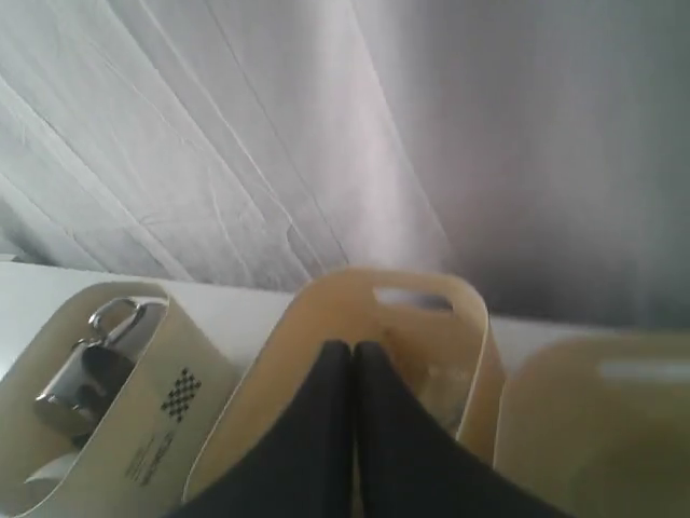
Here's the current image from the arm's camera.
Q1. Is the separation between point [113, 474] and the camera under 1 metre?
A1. Yes

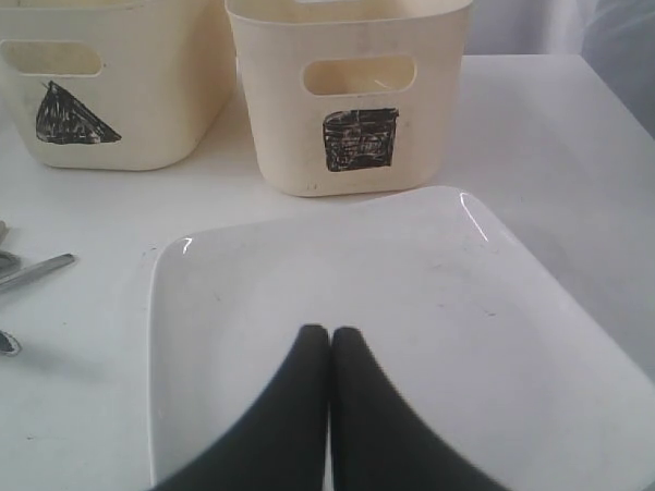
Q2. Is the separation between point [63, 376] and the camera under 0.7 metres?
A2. Yes

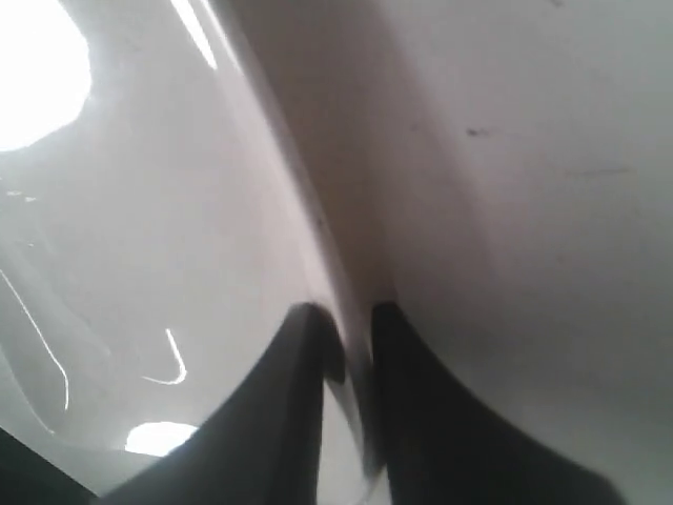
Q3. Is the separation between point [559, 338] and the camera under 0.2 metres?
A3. Yes

